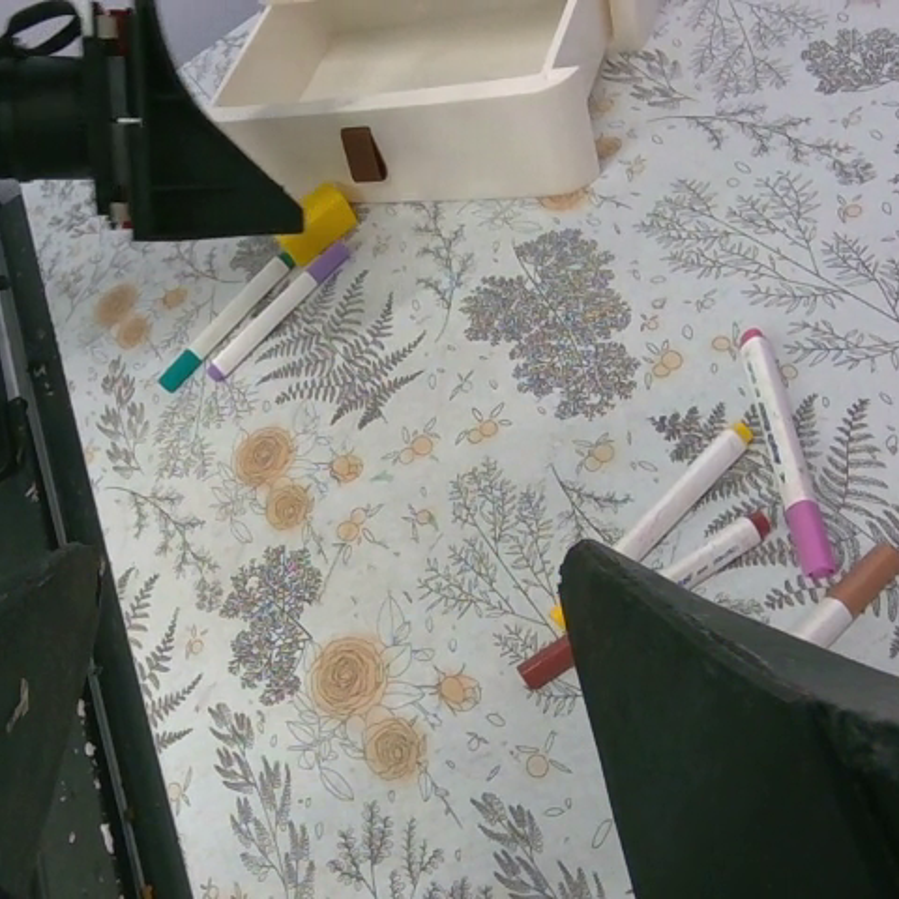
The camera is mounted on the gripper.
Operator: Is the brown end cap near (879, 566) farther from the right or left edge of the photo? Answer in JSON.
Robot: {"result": "left"}
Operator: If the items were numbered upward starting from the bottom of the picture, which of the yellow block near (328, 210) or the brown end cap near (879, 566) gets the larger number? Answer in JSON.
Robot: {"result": "the yellow block"}
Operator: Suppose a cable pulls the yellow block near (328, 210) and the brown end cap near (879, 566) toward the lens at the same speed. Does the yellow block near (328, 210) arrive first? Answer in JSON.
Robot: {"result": "no"}
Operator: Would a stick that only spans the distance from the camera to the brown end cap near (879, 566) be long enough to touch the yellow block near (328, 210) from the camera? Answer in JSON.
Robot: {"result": "no"}
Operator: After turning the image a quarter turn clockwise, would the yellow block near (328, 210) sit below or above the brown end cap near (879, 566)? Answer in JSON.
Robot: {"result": "above"}
